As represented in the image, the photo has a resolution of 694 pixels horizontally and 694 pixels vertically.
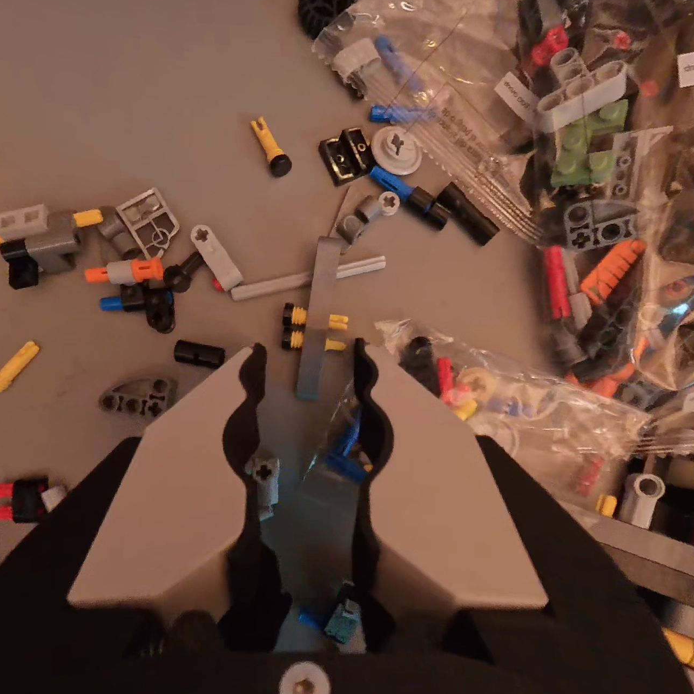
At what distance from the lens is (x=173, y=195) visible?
15.9cm

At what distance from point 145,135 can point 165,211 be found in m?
0.03

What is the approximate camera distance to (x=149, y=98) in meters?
0.16

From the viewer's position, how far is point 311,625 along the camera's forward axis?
0.14 metres

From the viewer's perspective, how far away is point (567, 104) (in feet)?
0.49

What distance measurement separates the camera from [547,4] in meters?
0.15

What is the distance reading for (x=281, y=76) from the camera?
169 millimetres

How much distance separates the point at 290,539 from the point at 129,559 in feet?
0.30

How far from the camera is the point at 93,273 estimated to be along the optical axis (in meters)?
0.14

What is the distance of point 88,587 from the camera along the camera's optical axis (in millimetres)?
57

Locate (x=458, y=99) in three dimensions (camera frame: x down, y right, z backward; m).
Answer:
(-0.085, 0.037, -0.166)

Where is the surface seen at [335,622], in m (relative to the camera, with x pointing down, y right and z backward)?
(0.092, -0.005, -0.136)

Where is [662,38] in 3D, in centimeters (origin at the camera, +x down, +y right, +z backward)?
(-8.7, 8.9, -14.5)

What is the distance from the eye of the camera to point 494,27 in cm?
16.7

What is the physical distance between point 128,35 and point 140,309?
10.2cm
